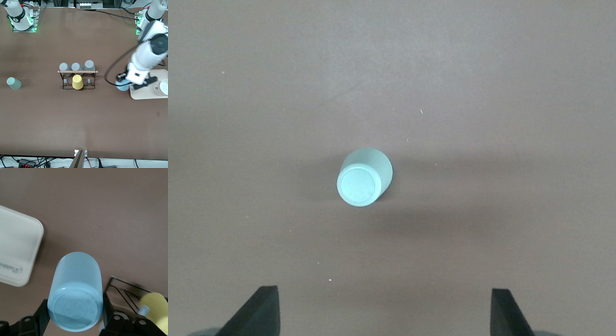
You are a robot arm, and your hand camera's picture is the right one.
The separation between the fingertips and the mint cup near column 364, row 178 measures 29 cm.
